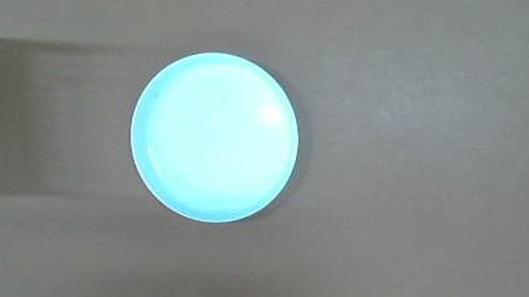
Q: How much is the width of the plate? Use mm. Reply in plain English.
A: The plate: about 186 mm.
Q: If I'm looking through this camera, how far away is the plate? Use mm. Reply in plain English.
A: Its depth is about 562 mm.
